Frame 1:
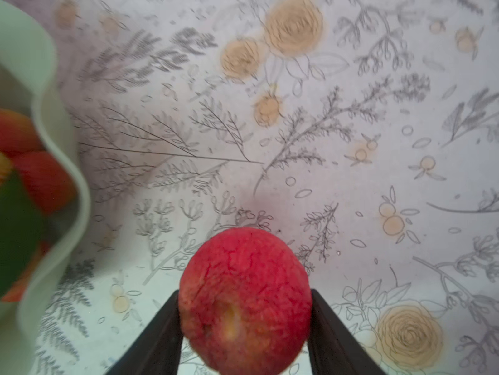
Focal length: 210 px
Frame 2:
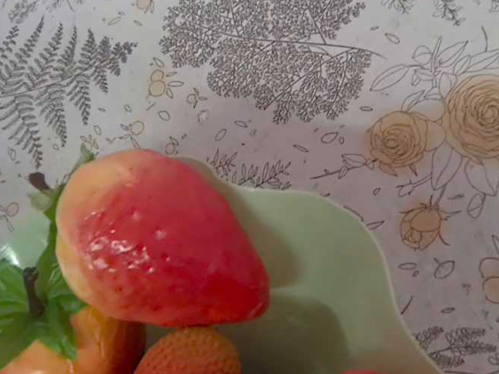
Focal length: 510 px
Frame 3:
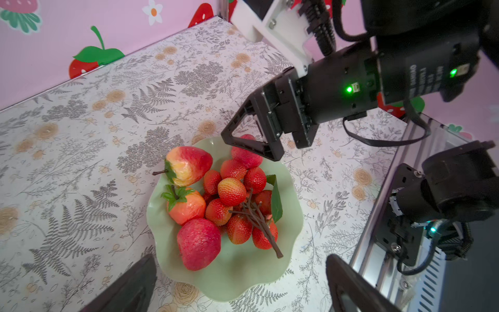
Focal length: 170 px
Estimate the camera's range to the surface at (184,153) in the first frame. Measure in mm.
148
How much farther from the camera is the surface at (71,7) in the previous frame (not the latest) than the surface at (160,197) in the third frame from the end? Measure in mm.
194
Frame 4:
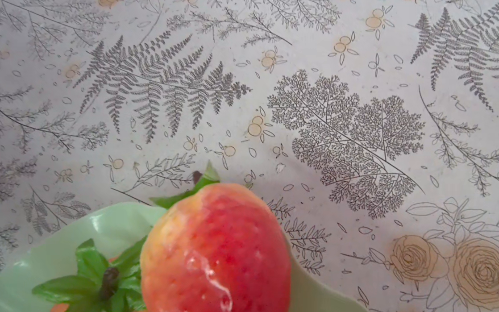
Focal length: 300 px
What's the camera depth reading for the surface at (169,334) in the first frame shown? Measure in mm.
75
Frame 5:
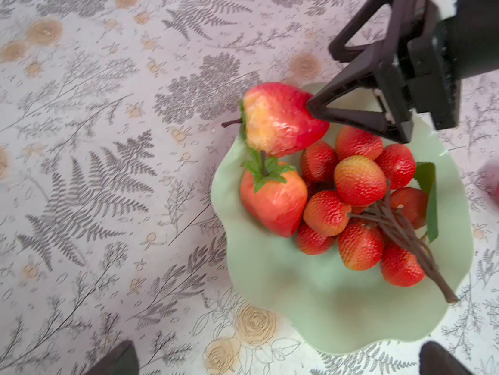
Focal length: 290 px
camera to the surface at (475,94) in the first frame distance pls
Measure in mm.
130
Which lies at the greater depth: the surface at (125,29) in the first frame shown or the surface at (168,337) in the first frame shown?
surface at (125,29) in the first frame shown
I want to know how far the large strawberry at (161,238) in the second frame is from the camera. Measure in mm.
161
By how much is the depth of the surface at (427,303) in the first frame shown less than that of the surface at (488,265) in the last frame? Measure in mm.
139
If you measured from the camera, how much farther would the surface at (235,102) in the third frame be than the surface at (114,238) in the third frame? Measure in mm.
159
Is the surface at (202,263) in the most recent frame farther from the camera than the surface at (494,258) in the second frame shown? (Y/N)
Y.
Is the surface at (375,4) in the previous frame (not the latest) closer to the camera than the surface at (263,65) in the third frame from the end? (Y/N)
Y.
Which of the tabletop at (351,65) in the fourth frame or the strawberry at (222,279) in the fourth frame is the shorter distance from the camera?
strawberry
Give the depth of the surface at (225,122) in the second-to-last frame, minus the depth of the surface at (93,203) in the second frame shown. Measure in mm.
87
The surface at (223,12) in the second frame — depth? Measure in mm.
294
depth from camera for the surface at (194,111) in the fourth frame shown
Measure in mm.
262
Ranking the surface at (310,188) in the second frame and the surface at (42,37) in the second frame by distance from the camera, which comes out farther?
surface at (42,37) in the second frame
